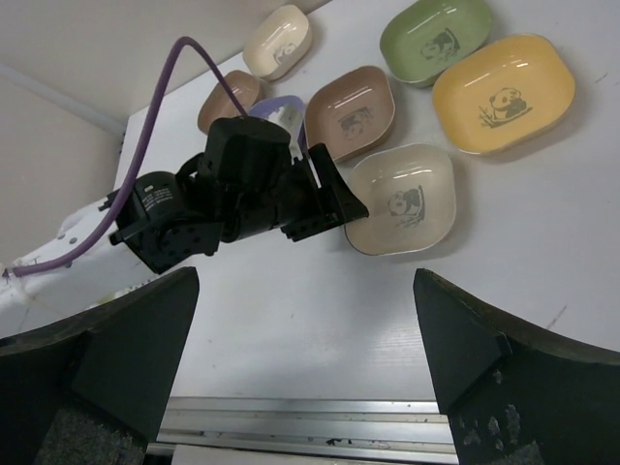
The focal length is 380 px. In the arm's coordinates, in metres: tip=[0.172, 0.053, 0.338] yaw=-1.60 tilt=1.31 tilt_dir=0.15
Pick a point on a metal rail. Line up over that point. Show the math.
Metal rail: pixel (310, 430)
Where the gripper would land: (481, 345)
Error right in the picture ≈ -0.217 m
Error up in the picture ≈ -0.094 m
Picture right, in the arm's axes = (cos(yaw), sin(yaw)) = (cos(-1.60), sin(-1.60)) = (-0.029, -1.000)
Picture up, in the arm's axes = (-sin(yaw), cos(yaw)) = (1.000, -0.029)
Move = error right × picture right + error up × picture up = -0.217 × (-0.029, -1.000) + (-0.094) × (1.000, -0.029) = (-0.088, 0.220) m
New position = tip + move = (0.172, 0.053) + (-0.088, 0.220) = (0.084, 0.273) m
Distance to move = √((-0.088)² + 0.220²) = 0.237 m
Already lined up (within 0.02 m)? 0.237 ≥ 0.02, so no
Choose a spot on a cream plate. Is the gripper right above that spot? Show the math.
Cream plate: pixel (402, 199)
Where the gripper would land: (481, 345)
Error right in the picture ≈ -0.072 m
Error up in the picture ≈ 0.190 m
Picture right, in the arm's axes = (cos(yaw), sin(yaw)) = (cos(-1.60), sin(-1.60)) = (-0.029, -1.000)
Picture up, in the arm's axes = (-sin(yaw), cos(yaw)) = (1.000, -0.029)
Move = error right × picture right + error up × picture up = -0.072 × (-0.029, -1.000) + 0.190 × (1.000, -0.029) = (0.192, 0.066) m
New position = tip + move = (0.172, 0.053) + (0.192, 0.066) = (0.364, 0.119) m
Distance to move = √(0.192² + 0.066²) = 0.203 m
Lined up (within 0.02 m)? 0.203 ≥ 0.02, so no
